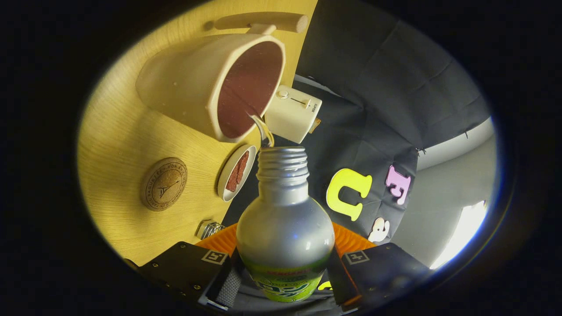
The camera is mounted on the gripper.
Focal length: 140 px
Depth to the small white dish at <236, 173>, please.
It's 43.0 cm away.

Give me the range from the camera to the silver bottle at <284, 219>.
Estimated at 7.3 cm.

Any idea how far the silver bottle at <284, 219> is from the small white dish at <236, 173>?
Roughly 38.8 cm.

